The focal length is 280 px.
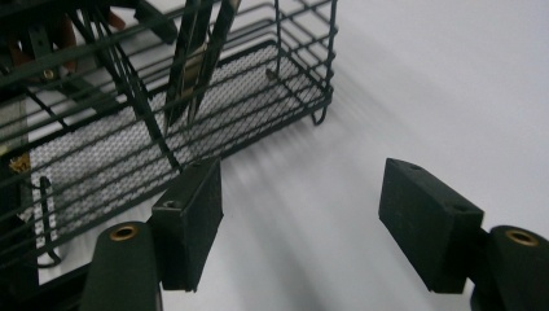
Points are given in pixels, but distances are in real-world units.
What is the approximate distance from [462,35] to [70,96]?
12.63 inches

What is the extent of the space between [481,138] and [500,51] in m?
0.10

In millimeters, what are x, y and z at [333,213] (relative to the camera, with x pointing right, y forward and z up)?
(36, 172, -35)

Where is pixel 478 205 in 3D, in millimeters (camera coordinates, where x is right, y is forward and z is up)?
(120, 164, -30)

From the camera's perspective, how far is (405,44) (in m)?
0.25

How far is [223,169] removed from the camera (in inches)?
7.80

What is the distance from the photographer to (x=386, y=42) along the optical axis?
0.822ft

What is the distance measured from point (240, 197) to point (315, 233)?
5.3 centimetres

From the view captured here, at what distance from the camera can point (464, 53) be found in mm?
233

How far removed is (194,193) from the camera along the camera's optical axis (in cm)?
7.5

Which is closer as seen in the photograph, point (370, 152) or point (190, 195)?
point (190, 195)

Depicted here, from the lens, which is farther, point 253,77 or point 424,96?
point 253,77

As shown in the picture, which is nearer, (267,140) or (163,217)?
(163,217)

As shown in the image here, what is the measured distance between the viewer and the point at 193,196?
7.4 cm

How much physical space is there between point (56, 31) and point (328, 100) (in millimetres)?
220

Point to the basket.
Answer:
[194, 97]

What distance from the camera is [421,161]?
0.604 ft

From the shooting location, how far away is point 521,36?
0.24 metres
